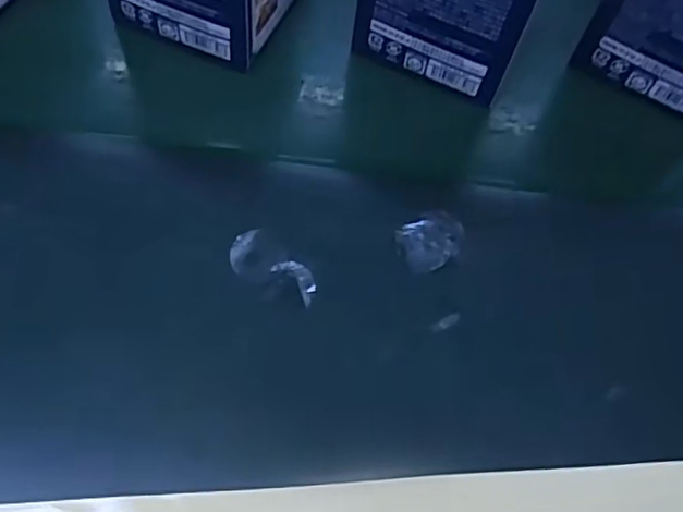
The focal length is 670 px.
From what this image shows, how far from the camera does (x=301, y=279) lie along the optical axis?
0.292 meters

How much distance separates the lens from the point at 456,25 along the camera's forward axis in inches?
12.31

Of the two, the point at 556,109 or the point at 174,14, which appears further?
the point at 556,109

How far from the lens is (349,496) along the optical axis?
0.920ft

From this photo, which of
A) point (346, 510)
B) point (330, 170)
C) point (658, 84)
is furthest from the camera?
point (330, 170)

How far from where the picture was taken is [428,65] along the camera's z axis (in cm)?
34.1

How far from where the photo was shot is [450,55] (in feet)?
1.084

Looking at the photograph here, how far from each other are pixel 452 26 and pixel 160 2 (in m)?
0.142

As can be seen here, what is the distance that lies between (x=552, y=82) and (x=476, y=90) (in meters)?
0.068

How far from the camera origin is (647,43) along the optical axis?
33.2 cm

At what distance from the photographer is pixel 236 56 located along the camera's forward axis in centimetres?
33.7

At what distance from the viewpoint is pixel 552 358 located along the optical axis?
0.383m

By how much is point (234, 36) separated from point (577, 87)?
19.2cm

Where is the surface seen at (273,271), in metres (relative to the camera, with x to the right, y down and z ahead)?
(-0.030, 0.007, 0.294)

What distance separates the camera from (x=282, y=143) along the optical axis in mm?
432

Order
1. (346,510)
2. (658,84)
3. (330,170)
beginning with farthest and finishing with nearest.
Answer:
(330,170)
(658,84)
(346,510)

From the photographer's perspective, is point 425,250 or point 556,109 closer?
point 425,250

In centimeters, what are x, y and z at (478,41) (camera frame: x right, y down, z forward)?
(6.4, -10.0, 31.6)

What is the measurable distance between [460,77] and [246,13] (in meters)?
0.110

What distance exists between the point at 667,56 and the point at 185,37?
9.37 inches

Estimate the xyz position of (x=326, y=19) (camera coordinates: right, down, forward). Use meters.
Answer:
(-0.009, -0.140, 0.395)

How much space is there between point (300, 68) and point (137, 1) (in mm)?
110

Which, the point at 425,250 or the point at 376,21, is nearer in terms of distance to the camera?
the point at 425,250
